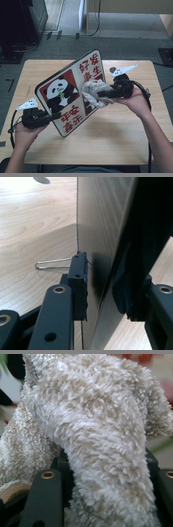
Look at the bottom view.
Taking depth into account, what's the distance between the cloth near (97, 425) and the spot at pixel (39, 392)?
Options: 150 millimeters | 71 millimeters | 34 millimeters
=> 34 millimeters
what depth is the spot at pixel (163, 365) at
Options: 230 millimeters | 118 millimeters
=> 118 millimeters
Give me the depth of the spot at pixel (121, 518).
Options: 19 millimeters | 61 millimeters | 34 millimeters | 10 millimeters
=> 61 millimeters
